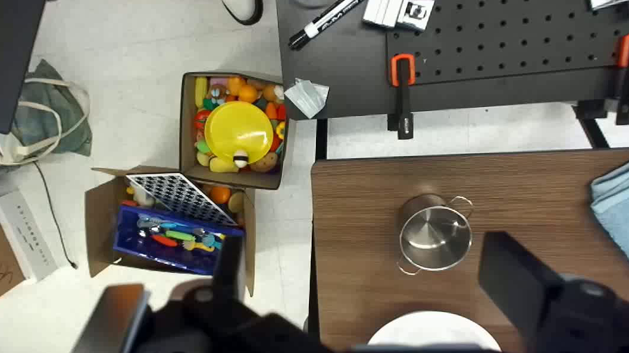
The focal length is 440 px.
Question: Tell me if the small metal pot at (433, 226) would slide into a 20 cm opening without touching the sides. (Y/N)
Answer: Y.

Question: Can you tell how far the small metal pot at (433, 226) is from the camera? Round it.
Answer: Approx. 67 cm.

